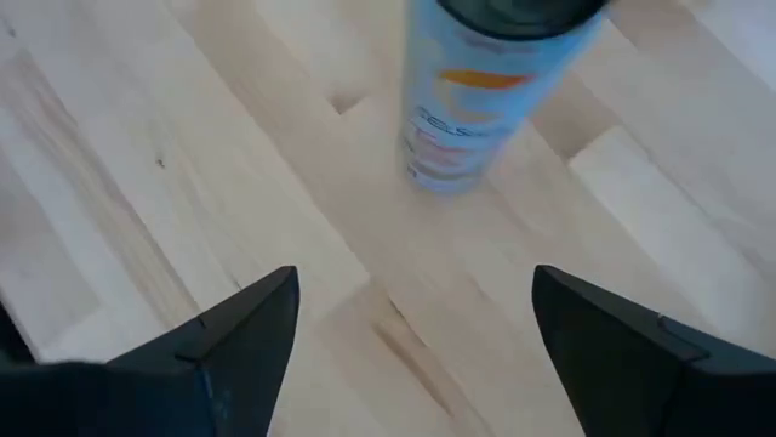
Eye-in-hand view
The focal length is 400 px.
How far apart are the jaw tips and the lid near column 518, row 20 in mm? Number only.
71

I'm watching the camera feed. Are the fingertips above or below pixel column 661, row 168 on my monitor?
below

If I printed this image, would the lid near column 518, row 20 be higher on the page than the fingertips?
yes

